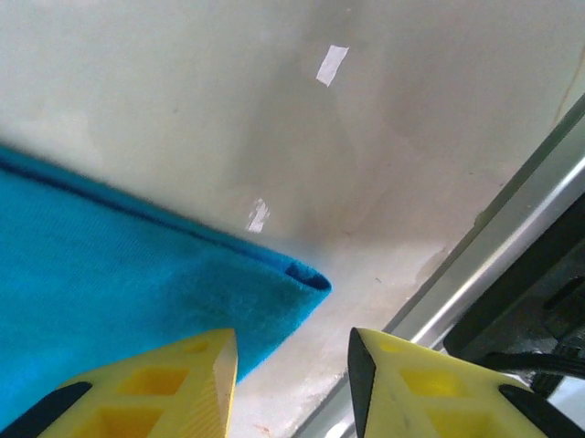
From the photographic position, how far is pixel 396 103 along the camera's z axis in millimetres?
74

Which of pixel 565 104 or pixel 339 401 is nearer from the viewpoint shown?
pixel 565 104

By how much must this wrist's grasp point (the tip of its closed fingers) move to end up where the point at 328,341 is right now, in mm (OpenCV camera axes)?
(11, 8, 27)

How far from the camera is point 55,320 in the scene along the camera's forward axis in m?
0.089

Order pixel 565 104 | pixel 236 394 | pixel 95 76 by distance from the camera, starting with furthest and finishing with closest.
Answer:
pixel 236 394 > pixel 565 104 > pixel 95 76

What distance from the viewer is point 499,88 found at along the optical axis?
0.077 m

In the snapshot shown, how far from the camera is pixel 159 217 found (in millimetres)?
79

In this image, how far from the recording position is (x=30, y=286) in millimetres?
81

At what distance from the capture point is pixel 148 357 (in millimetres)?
74

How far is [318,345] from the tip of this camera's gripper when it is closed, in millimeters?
29

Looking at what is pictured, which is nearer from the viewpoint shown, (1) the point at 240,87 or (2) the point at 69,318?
(1) the point at 240,87

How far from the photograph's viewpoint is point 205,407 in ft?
0.213

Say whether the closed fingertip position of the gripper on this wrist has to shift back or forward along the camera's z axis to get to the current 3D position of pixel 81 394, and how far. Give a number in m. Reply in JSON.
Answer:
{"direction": "back", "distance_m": 0.033}

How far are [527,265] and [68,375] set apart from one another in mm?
145

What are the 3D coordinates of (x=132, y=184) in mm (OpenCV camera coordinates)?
(-32, -7, 73)

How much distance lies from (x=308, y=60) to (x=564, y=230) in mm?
97

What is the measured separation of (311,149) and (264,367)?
8.1 centimetres

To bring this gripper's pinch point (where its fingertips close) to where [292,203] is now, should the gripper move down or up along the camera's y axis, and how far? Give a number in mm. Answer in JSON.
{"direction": "up", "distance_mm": 37}

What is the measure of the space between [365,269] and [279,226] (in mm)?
31

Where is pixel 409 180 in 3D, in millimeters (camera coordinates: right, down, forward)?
(29, -9, 87)

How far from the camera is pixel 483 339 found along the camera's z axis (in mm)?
133

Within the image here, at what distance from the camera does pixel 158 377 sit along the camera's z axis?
2.82 inches

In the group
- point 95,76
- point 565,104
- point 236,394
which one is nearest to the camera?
point 95,76

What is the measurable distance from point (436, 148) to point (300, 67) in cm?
3.8

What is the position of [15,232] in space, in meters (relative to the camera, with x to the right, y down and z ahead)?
(-0.056, 0.003, 0.072)

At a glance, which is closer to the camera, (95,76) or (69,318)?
(95,76)

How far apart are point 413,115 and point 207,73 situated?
4.3cm
